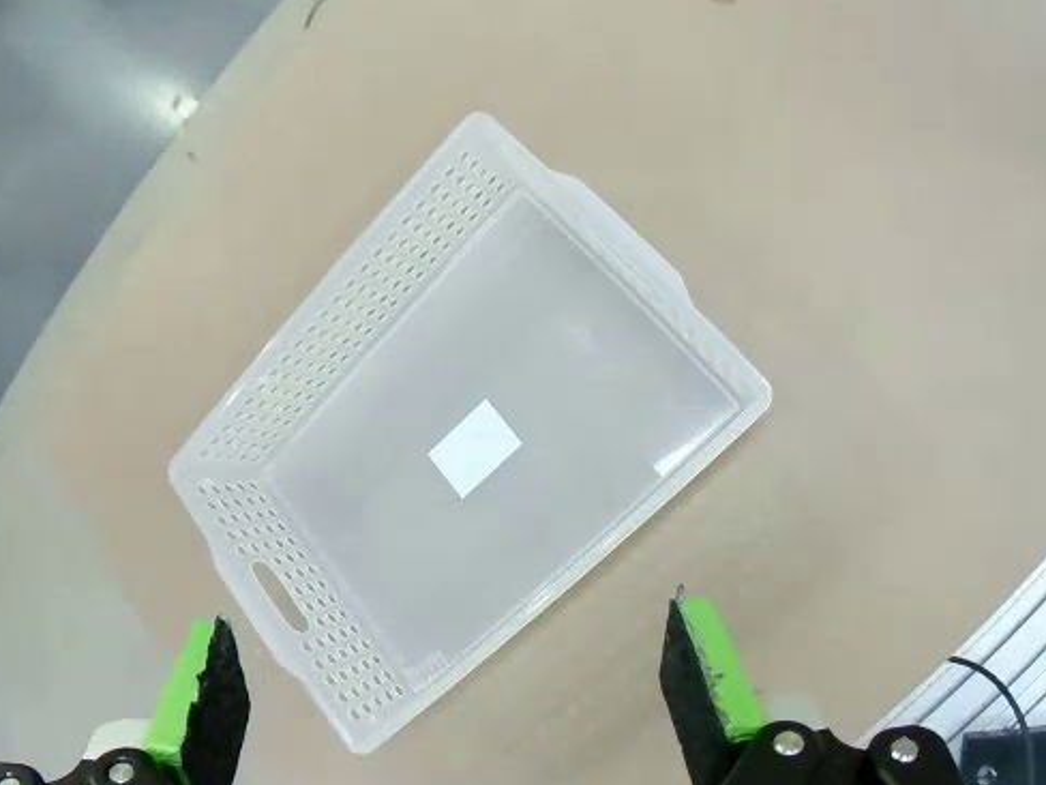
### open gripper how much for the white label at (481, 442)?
To grasp the white label at (481, 442), the gripper must open about 35 mm.

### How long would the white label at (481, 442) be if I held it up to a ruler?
The length of the white label at (481, 442) is about 50 mm.

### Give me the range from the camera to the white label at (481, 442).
The white label at (481, 442) has a depth from the camera of 460 mm.

